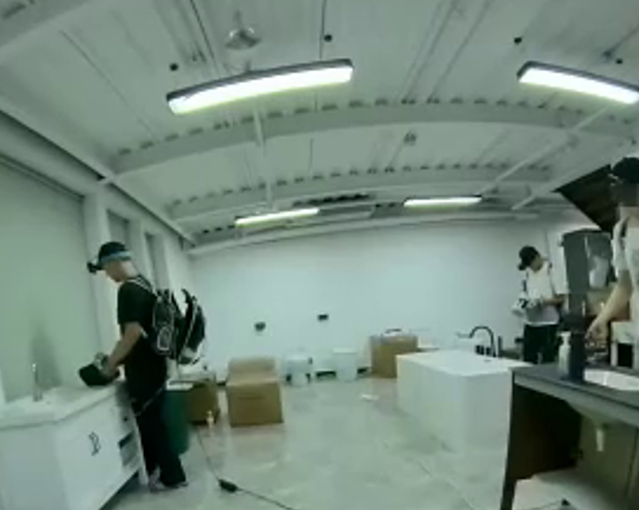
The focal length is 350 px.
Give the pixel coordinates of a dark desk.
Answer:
(609, 428)

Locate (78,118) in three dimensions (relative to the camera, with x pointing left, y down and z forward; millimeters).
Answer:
(1797, -1255, 2584)

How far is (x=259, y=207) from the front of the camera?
5.268 m

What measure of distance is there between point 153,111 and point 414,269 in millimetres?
4312

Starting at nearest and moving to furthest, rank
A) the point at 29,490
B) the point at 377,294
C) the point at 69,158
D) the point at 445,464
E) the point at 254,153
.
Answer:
1. the point at 29,490
2. the point at 445,464
3. the point at 69,158
4. the point at 254,153
5. the point at 377,294

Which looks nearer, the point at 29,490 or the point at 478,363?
the point at 29,490

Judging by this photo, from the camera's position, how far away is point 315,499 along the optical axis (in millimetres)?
1793

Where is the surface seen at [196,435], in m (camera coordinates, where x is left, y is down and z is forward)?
(1.167, 1.757, 3.070)

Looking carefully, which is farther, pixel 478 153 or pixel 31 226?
pixel 478 153

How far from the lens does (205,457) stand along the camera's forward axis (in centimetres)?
250.3

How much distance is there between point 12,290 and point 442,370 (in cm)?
326.3

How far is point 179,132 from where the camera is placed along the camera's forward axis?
335.2 cm

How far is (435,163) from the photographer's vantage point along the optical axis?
5.298 m

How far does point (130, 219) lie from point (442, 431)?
13.060 ft

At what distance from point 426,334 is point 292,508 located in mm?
4432

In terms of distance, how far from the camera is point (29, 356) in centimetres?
181.9

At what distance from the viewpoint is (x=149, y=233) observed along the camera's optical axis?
4560 mm

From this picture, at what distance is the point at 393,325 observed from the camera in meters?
5.666
